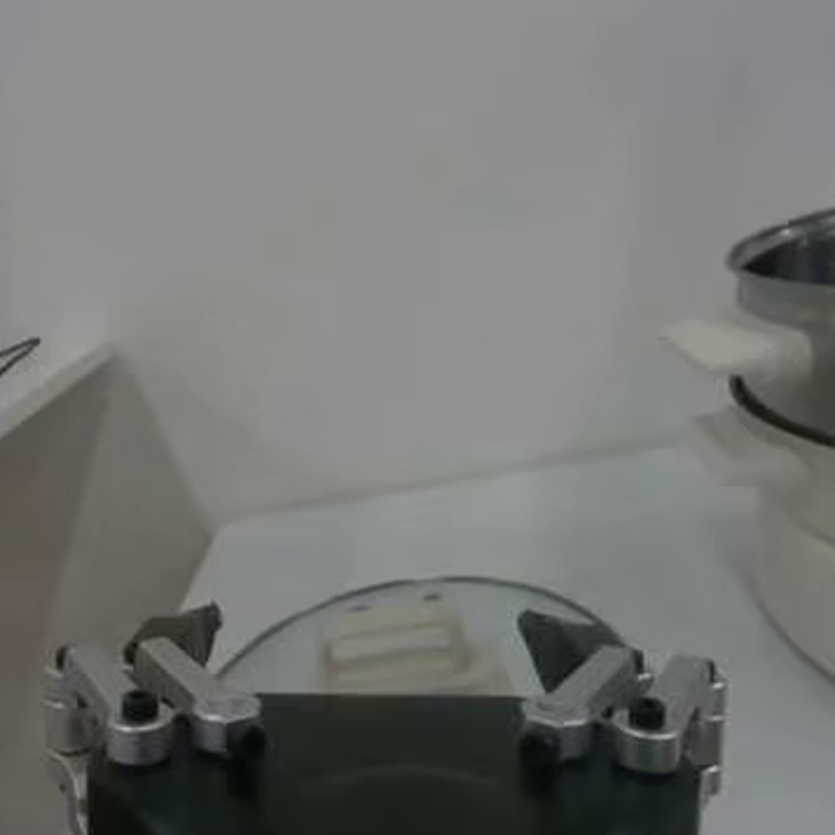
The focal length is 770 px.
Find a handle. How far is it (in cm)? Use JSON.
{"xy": [737, 344], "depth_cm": 36.6}
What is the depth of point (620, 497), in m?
0.654
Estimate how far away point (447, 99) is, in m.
0.652
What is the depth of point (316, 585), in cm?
63.1
